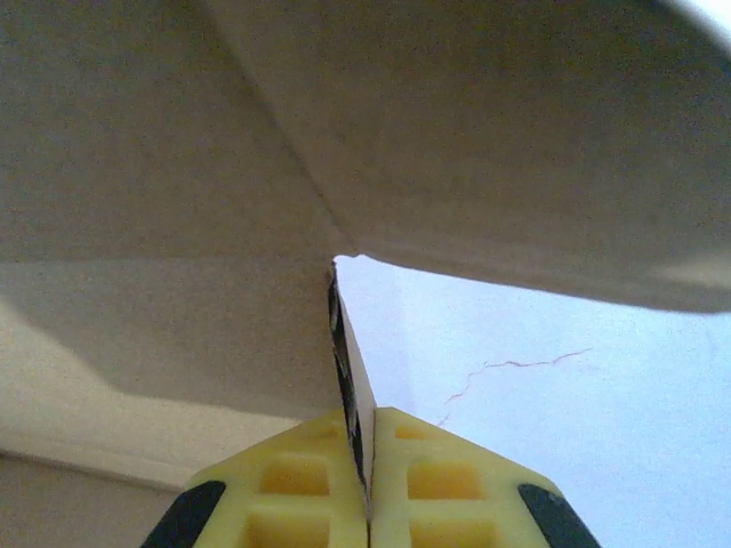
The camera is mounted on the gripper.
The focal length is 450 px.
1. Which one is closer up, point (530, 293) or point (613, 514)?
point (613, 514)
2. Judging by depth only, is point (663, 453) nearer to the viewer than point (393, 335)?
Yes.
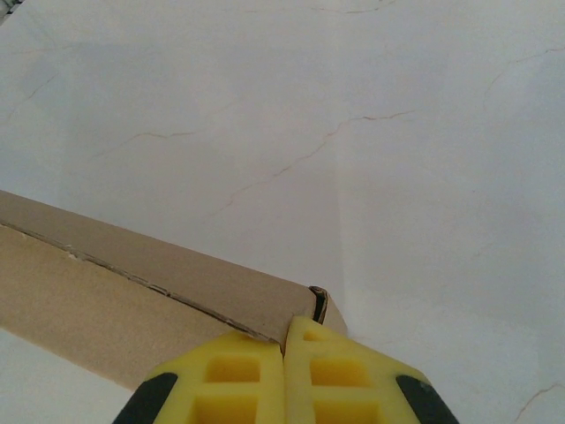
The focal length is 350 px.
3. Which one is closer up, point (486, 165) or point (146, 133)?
point (486, 165)
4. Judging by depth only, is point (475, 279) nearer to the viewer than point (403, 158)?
Yes.
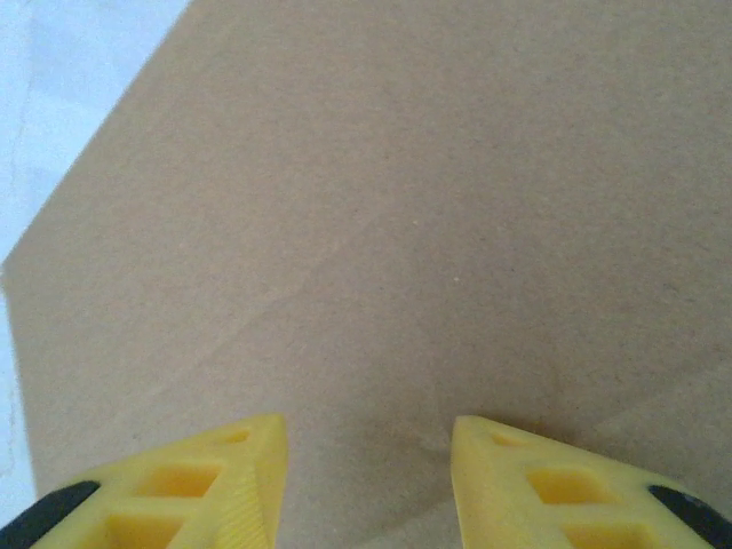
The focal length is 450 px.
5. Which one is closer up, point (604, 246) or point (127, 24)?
point (604, 246)
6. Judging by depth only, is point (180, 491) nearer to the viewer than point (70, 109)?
Yes.
